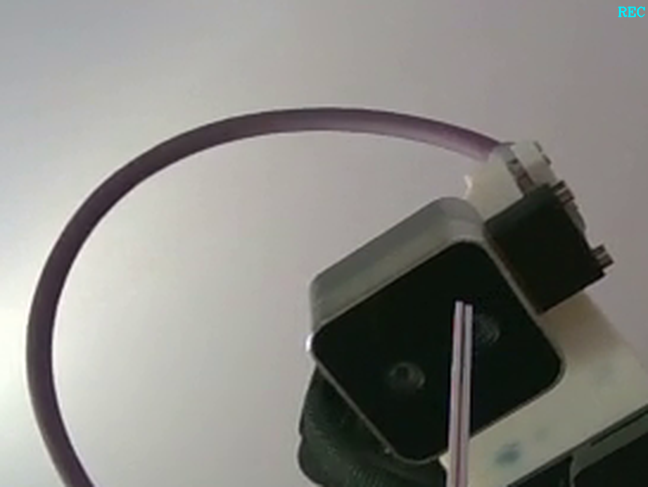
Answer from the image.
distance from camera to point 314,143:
68.7 centimeters
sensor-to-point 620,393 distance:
20.3 centimeters
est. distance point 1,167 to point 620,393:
64.2 centimeters
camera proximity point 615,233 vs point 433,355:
point 433,355
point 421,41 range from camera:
66.7 centimeters
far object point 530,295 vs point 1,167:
point 1,167
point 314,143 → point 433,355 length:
50.6 centimeters
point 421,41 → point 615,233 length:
19.8 centimeters
